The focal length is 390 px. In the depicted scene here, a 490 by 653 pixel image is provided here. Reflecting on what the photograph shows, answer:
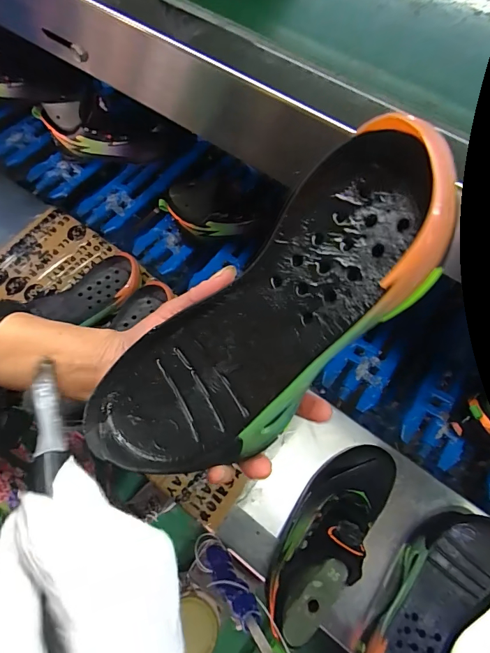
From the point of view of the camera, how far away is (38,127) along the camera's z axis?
0.824 metres

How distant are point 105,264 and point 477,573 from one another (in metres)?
0.670

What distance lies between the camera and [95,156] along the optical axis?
76.2cm

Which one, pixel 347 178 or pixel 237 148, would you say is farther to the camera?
pixel 237 148

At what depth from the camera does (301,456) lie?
102.3 cm

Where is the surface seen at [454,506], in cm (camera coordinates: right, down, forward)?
(27.5, 23.8, 51.0)

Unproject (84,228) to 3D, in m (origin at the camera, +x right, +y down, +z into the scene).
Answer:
(-0.286, -0.174, 0.688)

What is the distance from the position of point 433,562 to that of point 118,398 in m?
0.459

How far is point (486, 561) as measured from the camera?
474 millimetres

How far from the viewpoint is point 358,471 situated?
1.594ft

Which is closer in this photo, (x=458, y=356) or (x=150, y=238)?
(x=458, y=356)

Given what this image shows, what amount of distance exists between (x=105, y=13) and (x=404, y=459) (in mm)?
602

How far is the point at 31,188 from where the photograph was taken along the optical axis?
0.768 m

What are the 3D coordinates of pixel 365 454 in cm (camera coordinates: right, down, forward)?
(15.8, 16.8, 50.7)

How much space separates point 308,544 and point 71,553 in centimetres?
33.2

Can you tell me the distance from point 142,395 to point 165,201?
0.458 m

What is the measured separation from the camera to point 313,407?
230 millimetres

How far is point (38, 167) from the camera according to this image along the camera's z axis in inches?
30.59

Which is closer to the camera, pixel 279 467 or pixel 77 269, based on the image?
pixel 77 269

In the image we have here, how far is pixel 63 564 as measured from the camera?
155 mm

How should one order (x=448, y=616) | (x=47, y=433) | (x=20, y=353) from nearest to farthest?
1. (x=47, y=433)
2. (x=20, y=353)
3. (x=448, y=616)

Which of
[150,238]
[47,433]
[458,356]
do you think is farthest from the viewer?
[150,238]

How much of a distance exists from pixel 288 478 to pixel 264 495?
77mm
